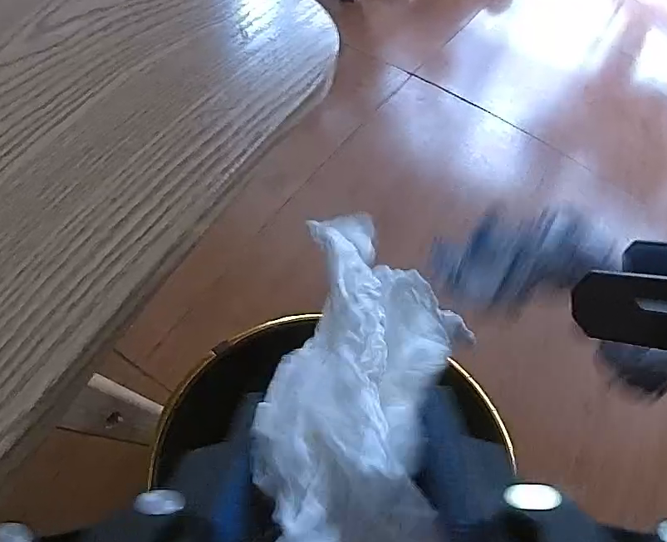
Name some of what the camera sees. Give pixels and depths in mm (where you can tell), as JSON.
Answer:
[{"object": "round black gold-rimmed bin", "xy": [493, 429]}, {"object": "crumpled white tissue", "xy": [356, 404], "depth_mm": 106}]

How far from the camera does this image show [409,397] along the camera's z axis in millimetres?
112

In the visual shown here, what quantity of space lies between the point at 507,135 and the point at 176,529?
1.031m

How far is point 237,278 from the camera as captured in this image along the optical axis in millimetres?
683

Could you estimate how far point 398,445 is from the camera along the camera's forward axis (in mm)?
99

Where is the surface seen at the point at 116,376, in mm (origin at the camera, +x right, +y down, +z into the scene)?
(-266, 129, 577)

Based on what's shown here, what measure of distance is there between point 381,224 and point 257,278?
0.705ft

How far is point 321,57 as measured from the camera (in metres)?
0.231

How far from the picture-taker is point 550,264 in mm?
143

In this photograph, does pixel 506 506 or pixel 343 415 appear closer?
pixel 506 506

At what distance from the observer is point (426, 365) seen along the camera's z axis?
121 mm

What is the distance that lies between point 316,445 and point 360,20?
1.239 meters

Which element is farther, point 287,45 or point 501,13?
point 501,13

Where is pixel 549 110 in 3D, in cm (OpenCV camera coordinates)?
(50.1, -37.3, 107.2)

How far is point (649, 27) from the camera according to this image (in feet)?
5.648

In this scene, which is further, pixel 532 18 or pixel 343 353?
pixel 532 18

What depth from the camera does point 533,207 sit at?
0.862 m
